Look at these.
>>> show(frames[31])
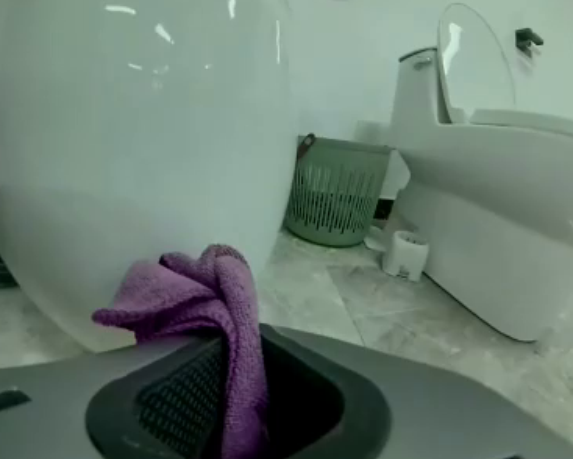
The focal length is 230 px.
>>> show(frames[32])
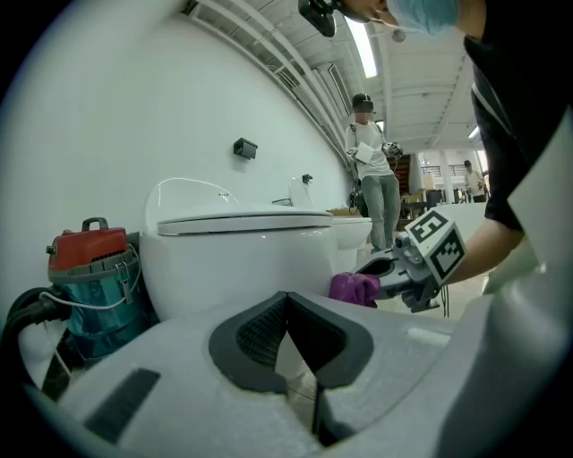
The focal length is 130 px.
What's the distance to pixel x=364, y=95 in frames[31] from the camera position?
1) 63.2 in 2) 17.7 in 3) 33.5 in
3
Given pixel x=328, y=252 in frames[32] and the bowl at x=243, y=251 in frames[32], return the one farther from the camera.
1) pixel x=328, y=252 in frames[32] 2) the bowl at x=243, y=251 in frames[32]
1
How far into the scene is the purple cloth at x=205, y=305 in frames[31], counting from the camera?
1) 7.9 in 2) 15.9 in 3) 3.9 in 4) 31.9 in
3
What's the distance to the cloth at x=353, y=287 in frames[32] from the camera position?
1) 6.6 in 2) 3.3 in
1
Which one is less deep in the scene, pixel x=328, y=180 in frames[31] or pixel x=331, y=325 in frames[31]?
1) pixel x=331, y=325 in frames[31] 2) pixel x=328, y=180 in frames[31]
1
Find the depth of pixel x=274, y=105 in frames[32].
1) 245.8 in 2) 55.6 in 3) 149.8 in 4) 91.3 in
2
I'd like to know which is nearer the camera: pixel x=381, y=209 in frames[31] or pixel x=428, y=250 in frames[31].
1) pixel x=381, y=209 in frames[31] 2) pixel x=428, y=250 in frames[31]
2
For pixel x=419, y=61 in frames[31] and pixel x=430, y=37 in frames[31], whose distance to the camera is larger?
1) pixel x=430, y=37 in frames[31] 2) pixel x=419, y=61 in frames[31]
1
